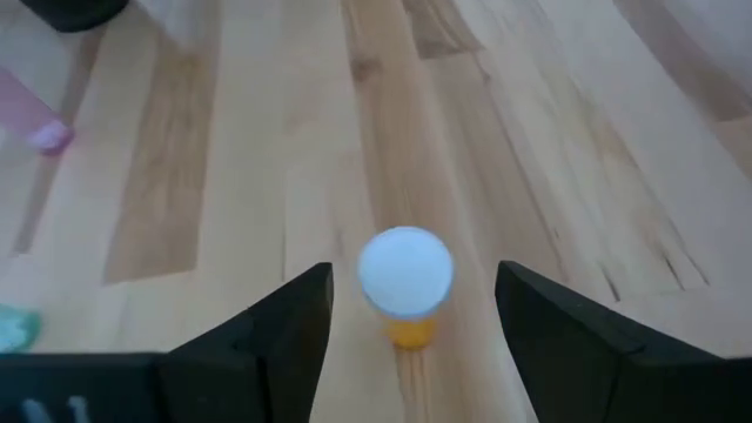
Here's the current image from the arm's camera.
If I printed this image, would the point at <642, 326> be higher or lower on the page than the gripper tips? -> lower
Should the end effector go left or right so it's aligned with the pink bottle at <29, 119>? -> left
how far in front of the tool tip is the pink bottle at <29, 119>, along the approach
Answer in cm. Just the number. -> 12.0
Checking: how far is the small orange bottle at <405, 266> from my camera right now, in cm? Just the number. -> 10.5
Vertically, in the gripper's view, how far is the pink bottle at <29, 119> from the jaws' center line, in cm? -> up 3.1
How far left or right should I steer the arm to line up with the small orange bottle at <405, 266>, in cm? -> left 0.4
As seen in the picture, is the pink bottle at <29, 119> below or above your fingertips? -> above
